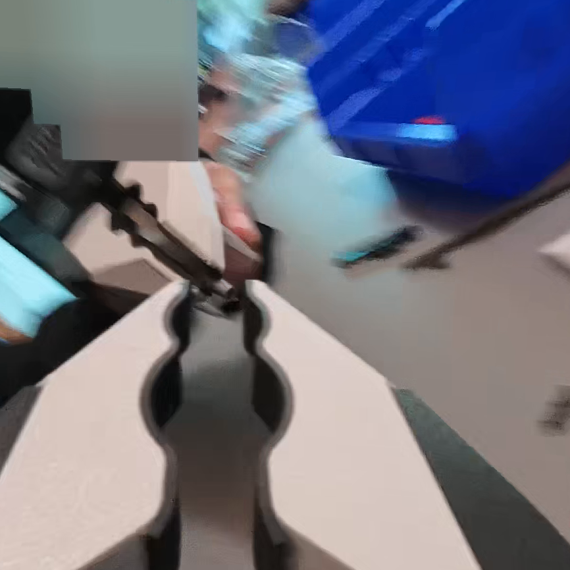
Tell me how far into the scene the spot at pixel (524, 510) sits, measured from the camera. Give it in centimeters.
7.5 cm

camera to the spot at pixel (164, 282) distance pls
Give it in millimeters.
169 mm

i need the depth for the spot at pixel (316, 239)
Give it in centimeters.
42.2 cm

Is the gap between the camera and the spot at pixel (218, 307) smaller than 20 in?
yes

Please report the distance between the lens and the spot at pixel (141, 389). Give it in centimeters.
8.9 cm

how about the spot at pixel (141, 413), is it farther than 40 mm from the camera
yes

